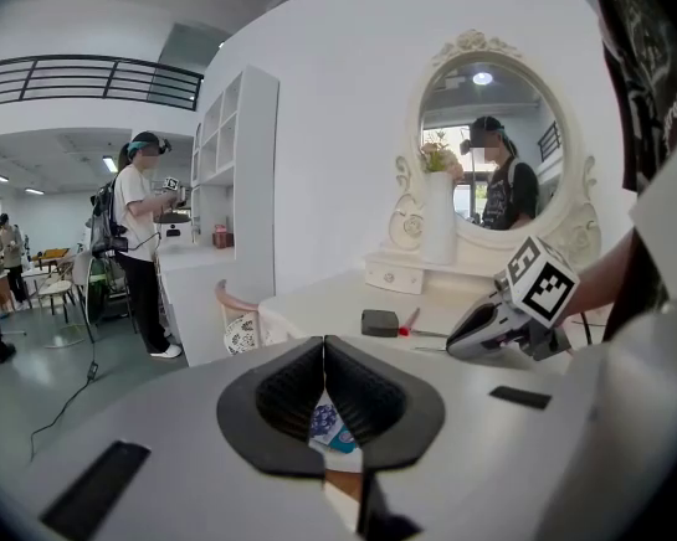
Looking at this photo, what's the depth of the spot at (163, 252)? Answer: 98.4 centimeters
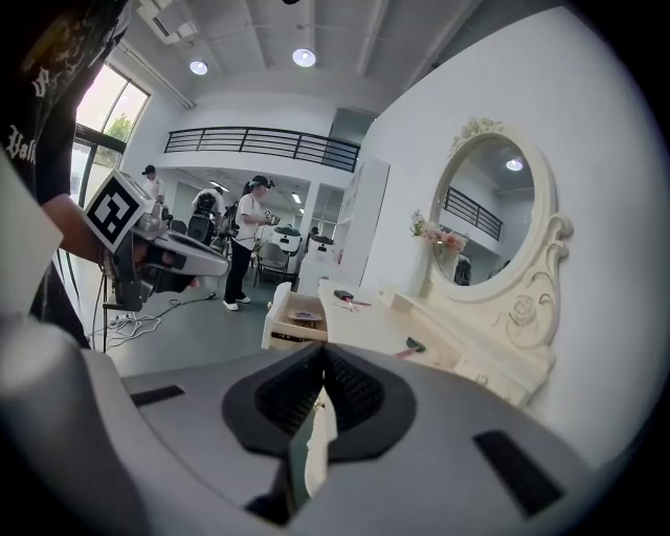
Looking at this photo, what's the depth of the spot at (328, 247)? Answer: 296.9 centimeters
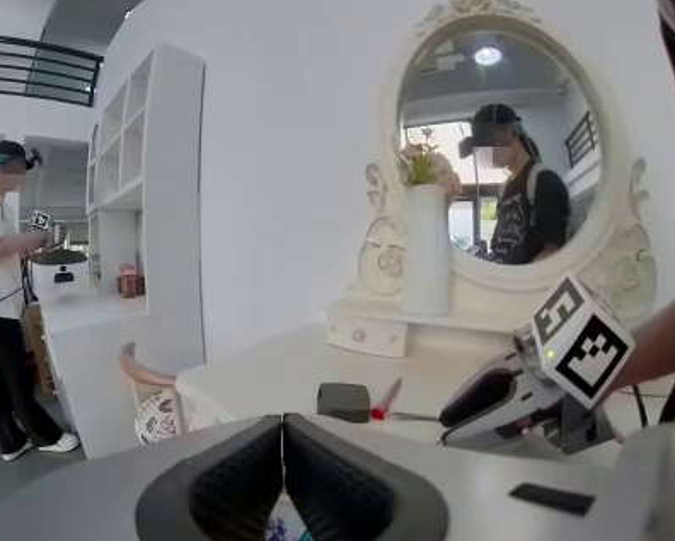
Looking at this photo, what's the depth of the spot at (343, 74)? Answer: 65.6 centimeters
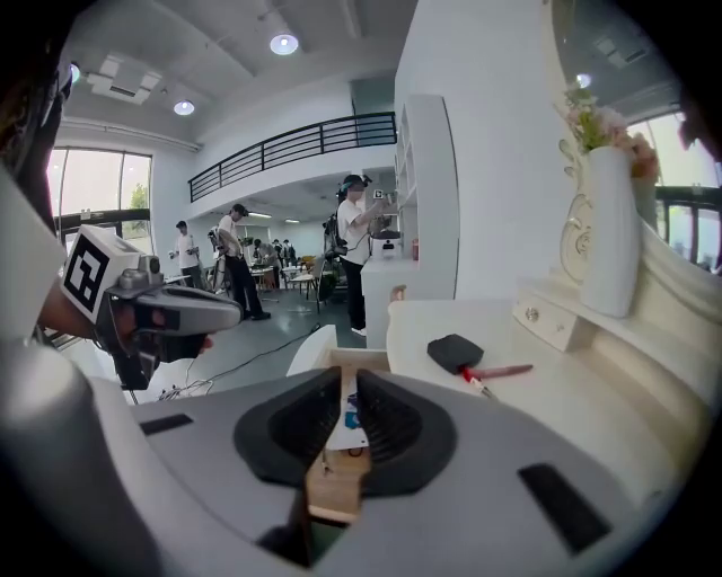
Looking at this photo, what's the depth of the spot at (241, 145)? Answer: 303.2 centimeters
